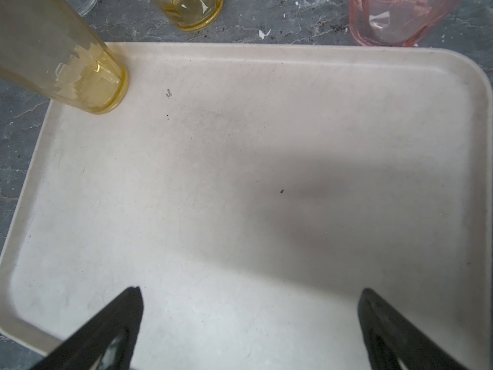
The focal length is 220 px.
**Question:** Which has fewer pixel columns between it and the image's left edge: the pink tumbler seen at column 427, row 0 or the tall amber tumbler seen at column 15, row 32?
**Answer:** The tall amber tumbler.

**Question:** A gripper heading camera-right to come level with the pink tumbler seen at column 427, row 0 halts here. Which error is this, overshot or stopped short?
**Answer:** Stopped short.

